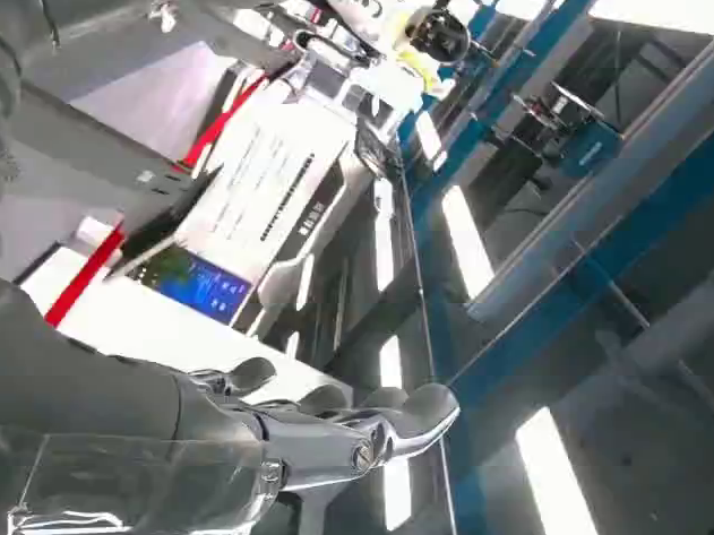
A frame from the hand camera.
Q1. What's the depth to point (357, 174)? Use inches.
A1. Around 328.6 inches.

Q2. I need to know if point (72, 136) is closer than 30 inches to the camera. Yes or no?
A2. No.

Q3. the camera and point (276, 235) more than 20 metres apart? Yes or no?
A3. No.

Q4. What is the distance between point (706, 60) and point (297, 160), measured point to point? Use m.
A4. Around 6.847 metres.

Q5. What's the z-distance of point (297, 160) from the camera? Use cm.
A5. Around 839.4 centimetres.

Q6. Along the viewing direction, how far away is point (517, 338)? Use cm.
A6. Around 238.0 centimetres.

